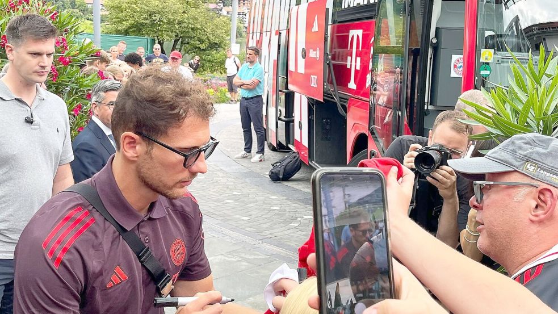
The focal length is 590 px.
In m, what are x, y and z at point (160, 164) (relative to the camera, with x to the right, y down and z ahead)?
(-0.45, 0.03, 2.26)

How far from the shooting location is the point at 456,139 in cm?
358

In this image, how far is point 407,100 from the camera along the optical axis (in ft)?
18.4

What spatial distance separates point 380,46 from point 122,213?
467 cm

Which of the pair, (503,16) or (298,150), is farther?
(298,150)

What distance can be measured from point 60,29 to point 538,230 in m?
4.52

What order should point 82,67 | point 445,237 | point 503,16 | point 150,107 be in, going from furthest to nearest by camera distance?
1. point 82,67
2. point 503,16
3. point 445,237
4. point 150,107

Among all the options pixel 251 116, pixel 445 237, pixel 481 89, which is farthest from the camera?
pixel 251 116

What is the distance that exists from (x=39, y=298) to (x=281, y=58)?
29.7 ft

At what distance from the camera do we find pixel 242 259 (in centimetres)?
626

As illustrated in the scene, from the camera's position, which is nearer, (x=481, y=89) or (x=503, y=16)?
(x=481, y=89)

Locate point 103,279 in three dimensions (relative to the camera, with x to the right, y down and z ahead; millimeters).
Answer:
(-592, 412, 1988)

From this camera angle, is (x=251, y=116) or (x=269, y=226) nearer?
(x=269, y=226)

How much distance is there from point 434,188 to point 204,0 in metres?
37.8

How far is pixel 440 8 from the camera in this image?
547cm

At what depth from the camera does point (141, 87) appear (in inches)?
87.0

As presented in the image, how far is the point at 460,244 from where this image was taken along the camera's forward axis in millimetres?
3607

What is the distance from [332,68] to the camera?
7562 mm

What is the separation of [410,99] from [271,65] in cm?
608

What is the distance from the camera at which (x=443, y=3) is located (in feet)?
18.1

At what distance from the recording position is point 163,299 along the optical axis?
2023mm

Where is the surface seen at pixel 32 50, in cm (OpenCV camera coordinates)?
(-152, -66, 365)

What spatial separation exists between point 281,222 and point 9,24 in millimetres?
4637
